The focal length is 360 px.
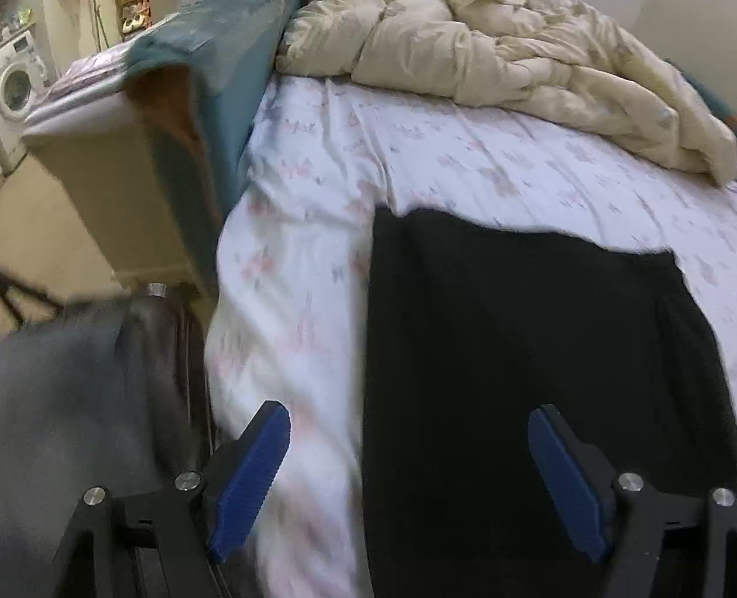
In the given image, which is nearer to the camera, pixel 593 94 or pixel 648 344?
pixel 648 344

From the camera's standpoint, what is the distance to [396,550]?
0.191 metres

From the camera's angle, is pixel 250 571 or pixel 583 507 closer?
pixel 583 507

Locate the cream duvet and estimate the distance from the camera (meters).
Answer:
[523,61], 0.565 meters

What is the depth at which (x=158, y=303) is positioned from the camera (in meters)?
0.350

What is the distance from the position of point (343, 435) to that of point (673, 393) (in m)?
0.343

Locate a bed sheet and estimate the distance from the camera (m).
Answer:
(312,265), 0.328 m

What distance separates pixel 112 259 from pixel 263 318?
25.39 inches

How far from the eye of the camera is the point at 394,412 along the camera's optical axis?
0.246 m

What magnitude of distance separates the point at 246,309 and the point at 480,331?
0.643 feet

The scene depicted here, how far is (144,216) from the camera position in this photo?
559 mm

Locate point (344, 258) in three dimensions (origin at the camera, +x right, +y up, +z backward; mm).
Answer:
(-23, 39, -343)

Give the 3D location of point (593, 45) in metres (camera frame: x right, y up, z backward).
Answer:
(0.510, 0.619, -0.573)

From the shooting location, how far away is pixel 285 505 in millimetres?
208

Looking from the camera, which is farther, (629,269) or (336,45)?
(336,45)

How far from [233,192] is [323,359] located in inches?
7.74

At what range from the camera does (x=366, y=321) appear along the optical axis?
0.964ft

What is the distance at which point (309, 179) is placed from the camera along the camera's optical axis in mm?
384

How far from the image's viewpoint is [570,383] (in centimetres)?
27.5
